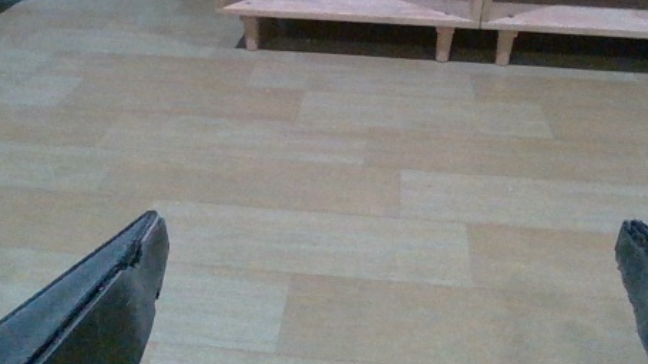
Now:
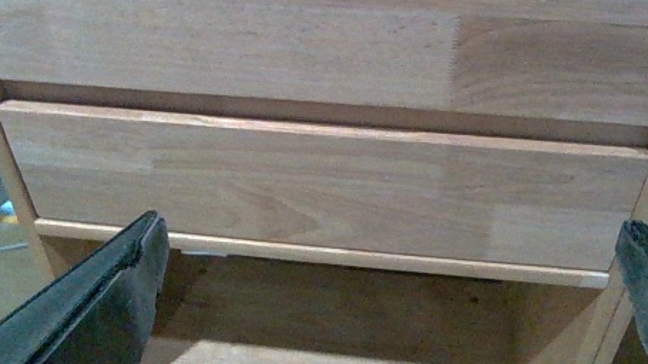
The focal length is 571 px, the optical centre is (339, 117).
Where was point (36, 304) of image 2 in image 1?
on the gripper
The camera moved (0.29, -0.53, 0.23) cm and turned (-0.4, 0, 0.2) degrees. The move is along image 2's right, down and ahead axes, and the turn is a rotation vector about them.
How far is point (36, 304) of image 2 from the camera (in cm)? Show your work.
Match in image 1: it moves with the camera, so can't triangulate
Depth by eye ≈ 7.4 cm
